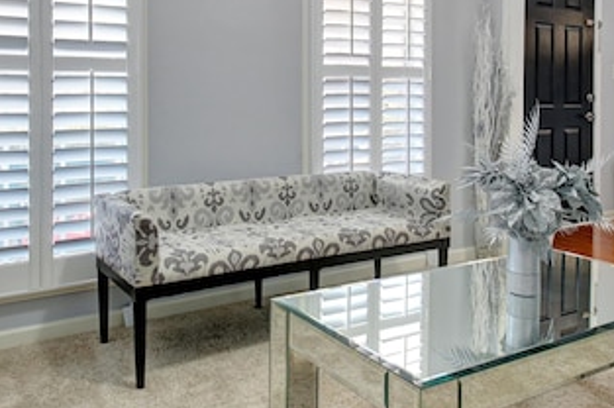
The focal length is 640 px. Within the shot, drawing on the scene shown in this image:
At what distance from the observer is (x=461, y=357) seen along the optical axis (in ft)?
5.28

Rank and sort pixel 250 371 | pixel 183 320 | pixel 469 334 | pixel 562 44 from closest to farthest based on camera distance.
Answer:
pixel 469 334 < pixel 250 371 < pixel 183 320 < pixel 562 44

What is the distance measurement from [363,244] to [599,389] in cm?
109

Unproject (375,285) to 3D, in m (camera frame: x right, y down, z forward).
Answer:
(0.23, 0.27, 2.24)

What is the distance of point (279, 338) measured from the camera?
6.33 feet

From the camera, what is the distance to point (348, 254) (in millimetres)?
3006

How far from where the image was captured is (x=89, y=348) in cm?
286

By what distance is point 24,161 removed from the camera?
2.69 meters

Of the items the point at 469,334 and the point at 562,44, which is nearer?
the point at 469,334

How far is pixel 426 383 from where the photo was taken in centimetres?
144

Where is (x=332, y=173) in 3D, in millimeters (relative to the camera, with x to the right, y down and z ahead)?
(138, -176, 3575)

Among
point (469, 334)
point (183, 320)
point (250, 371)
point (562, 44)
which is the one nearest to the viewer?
point (469, 334)

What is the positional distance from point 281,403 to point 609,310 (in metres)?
1.00

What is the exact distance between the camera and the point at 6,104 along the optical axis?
265 centimetres

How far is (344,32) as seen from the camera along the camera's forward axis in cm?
361

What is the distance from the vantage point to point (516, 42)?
14.0 ft

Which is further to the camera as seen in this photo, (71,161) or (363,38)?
(363,38)

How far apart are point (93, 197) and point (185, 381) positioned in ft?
3.12

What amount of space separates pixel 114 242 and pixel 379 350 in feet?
4.56

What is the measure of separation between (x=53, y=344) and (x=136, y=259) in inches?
31.0

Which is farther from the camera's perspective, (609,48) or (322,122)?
(609,48)

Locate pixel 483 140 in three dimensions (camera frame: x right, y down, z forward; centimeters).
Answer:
(115, -43, 422)

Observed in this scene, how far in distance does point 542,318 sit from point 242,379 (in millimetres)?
1203
